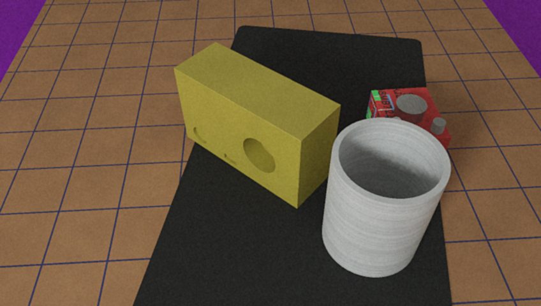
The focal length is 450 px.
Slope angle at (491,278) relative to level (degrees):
0
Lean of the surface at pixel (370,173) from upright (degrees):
1
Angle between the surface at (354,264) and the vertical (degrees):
1
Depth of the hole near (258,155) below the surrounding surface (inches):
0.9
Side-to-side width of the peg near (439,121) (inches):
0.5
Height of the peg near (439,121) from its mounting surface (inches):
0.5
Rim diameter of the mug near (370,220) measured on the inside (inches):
3.1
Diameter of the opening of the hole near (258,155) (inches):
1.6
